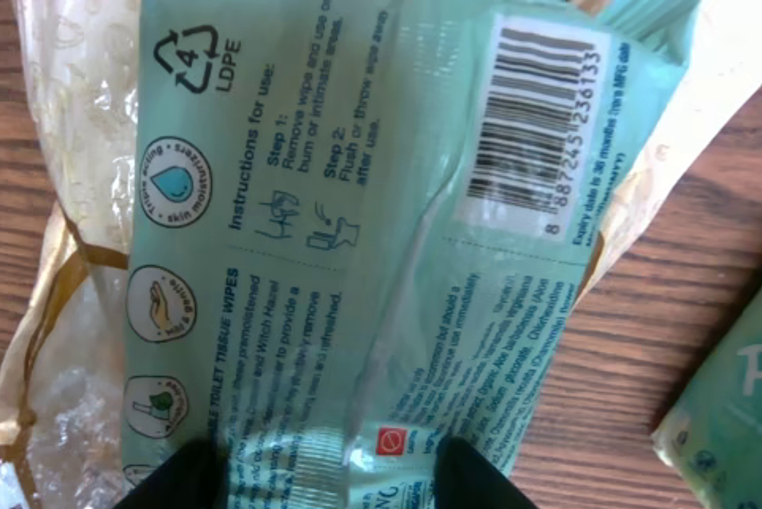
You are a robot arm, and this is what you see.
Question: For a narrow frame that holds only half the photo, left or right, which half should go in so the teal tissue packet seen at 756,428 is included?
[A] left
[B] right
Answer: [B] right

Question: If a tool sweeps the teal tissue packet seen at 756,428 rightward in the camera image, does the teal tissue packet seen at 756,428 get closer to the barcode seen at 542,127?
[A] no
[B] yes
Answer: [A] no

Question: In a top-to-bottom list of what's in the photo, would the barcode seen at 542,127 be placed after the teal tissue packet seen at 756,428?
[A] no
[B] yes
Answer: [A] no

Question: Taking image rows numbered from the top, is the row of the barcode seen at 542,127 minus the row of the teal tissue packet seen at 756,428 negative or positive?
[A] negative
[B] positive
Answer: [A] negative

